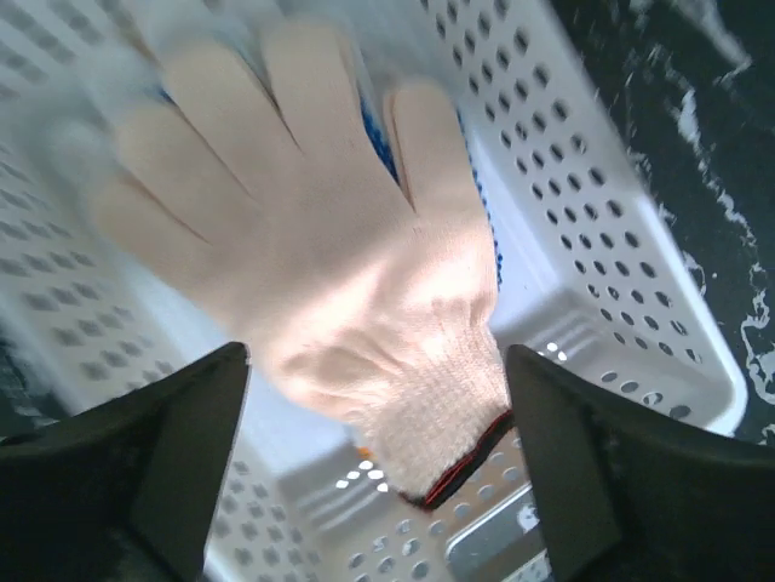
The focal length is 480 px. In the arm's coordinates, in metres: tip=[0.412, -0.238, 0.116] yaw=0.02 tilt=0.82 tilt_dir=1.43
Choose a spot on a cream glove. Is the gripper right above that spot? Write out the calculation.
Cream glove: at (259, 203)
Spot straight below the gripper: (355, 331)
Error right in the picture ≈ -0.039 m
Error up in the picture ≈ 0.054 m
Picture right, in the arm's axes = (cos(yaw), sin(yaw)) = (cos(0.02), sin(0.02)) = (1.000, 0.020)
Picture up, in the arm's axes = (-sin(yaw), cos(yaw)) = (-0.020, 1.000)
Move = error right · picture right + error up · picture up = -0.039 · (1.000, 0.020) + 0.054 · (-0.020, 1.000) = (-0.040, 0.053) m
Target = tip + move = (0.412, -0.238) + (-0.040, 0.053) = (0.372, -0.185) m
Length of the move = √((-0.040)² + 0.053²) = 0.066 m
Lined up (within 0.02 m)? 0.066 ≥ 0.02, so no
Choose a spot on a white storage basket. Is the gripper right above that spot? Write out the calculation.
White storage basket: at (601, 296)
Spot straight below the gripper: (355, 331)
Error right in the picture ≈ 0.128 m
Error up in the picture ≈ 0.013 m
Picture right, in the arm's axes = (cos(yaw), sin(yaw)) = (cos(0.02), sin(0.02)) = (1.000, 0.020)
Picture up, in the arm's axes = (-sin(yaw), cos(yaw)) = (-0.020, 1.000)
Move = error right · picture right + error up · picture up = 0.128 · (1.000, 0.020) + 0.013 · (-0.020, 1.000) = (0.128, 0.016) m
Target = tip + move = (0.412, -0.238) + (0.128, 0.016) = (0.540, -0.222) m
Length of the move = √(0.128² + 0.016²) = 0.129 m
Lined up (within 0.02 m)? 0.129 ≥ 0.02, so no
